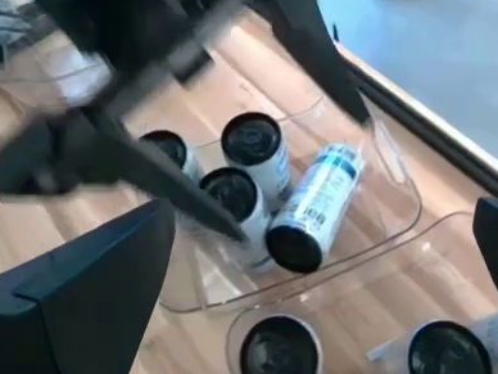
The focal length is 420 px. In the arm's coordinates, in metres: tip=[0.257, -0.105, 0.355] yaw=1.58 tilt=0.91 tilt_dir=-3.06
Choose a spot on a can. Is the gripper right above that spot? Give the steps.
Can: at (300, 237)
Going straight down, the gripper lands at: (333, 346)
Offset right in the image ≈ -0.023 m
Offset up in the image ≈ 0.076 m
Image right, in the arm's axes = (cos(yaw), sin(yaw)) = (cos(1.58), sin(1.58)) = (-0.009, 1.000)
Image up, in the arm's axes = (-sin(yaw), cos(yaw)) = (-1.000, -0.009)
Move = offset right × image right + offset up × image up = -0.023 × (-0.009, 1.000) + 0.076 × (-1.000, -0.009) = (-0.076, -0.024) m
New position = tip + move = (0.257, -0.105) + (-0.076, -0.024) = (0.181, -0.129) m
Length of the move = √((-0.076)² + (-0.024)²) = 0.080 m
Lined up (within 0.02 m)? 0.080 ≥ 0.02, so no
